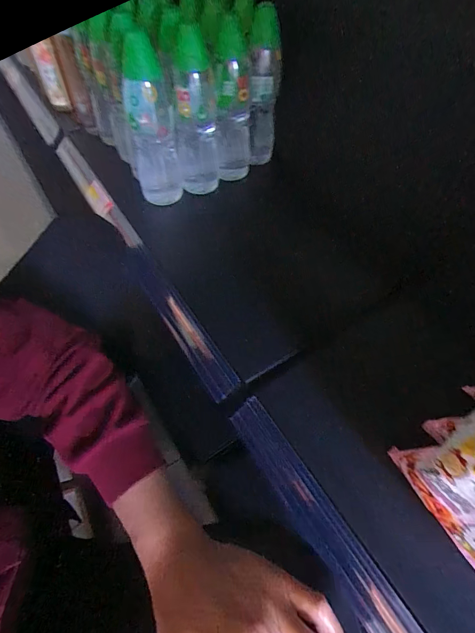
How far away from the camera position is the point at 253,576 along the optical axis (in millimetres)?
248

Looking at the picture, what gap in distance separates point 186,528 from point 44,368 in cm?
19.7

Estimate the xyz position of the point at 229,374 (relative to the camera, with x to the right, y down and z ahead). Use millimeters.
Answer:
(-11, 76, 433)

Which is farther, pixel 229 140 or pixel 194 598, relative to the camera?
pixel 229 140

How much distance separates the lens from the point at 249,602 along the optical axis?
229 mm

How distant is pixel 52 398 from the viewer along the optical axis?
32.3cm

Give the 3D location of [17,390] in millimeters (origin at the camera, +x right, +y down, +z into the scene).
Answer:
(-206, 69, 311)

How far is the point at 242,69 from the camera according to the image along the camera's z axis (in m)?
0.559

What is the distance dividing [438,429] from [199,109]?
1.844ft

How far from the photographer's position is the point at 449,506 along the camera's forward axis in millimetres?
294

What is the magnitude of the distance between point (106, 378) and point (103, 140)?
0.564 m

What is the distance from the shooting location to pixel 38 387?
1.044 ft

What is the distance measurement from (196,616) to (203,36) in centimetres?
62.0

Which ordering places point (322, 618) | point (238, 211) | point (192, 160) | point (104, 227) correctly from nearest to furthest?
point (322, 618) → point (104, 227) → point (192, 160) → point (238, 211)

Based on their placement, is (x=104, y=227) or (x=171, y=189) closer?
(x=104, y=227)

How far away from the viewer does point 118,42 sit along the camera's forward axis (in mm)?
433

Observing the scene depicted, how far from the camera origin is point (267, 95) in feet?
1.961

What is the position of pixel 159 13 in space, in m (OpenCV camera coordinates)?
(-0.116, -0.454, 0.496)

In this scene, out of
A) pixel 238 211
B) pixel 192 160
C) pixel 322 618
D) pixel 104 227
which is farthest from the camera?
pixel 238 211

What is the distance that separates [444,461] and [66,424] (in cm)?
33.8

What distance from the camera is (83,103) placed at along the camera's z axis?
649 millimetres

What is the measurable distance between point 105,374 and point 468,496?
345mm

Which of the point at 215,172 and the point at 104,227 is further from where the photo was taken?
the point at 215,172
